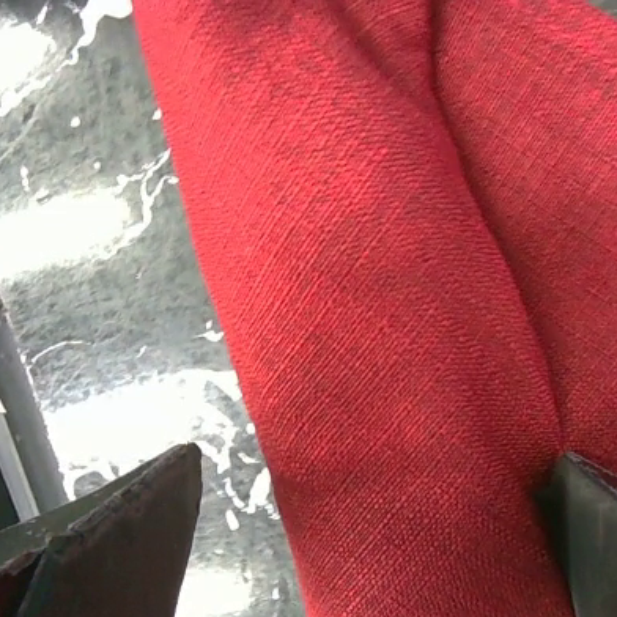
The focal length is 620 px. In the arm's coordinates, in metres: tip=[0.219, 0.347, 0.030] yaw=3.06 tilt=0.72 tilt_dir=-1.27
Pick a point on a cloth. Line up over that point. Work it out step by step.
Cloth: pixel (496, 232)
Going straight down, the gripper lands at: (367, 464)
Gap right in the image ≈ 0.028 m
Gap up in the image ≈ 0.054 m
Image right, in the arm's axes = (cos(yaw), sin(yaw)) = (cos(3.06), sin(3.06)) = (-0.997, 0.082)
Image up, in the arm's axes = (-sin(yaw), cos(yaw)) = (-0.082, -0.997)
Move = gap right × image right + gap up × image up = 0.028 × (-0.997, 0.082) + 0.054 × (-0.082, -0.997) = (-0.032, -0.052) m
Target = tip + move = (0.219, 0.347) + (-0.032, -0.052) = (0.187, 0.295) m
Distance to move = √((-0.032)² + (-0.052)²) = 0.061 m
Already lined up (within 0.02 m)? 0.061 ≥ 0.02, so no
